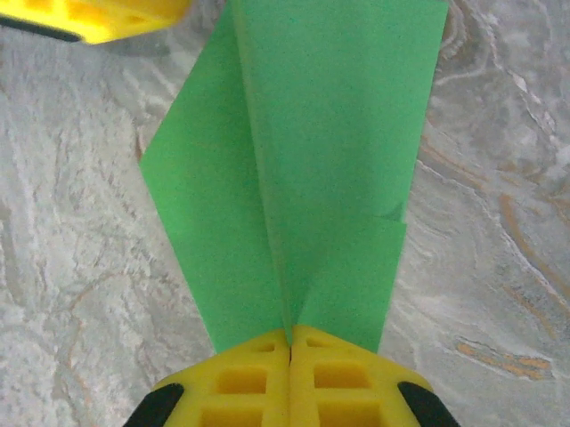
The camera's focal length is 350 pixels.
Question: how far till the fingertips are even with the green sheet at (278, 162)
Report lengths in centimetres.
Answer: 5.0 centimetres

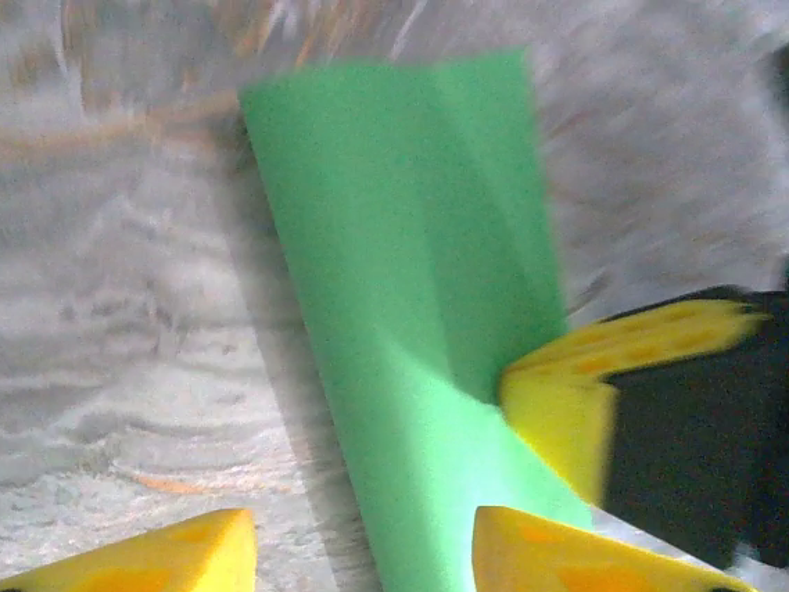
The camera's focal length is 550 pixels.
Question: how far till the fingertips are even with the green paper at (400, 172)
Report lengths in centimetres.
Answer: 7.2 centimetres

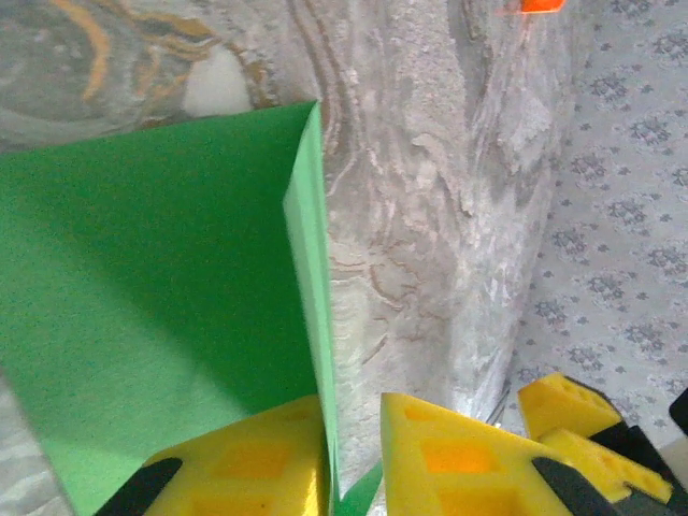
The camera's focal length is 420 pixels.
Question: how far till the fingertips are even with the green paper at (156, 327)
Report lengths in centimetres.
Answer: 1.5 centimetres

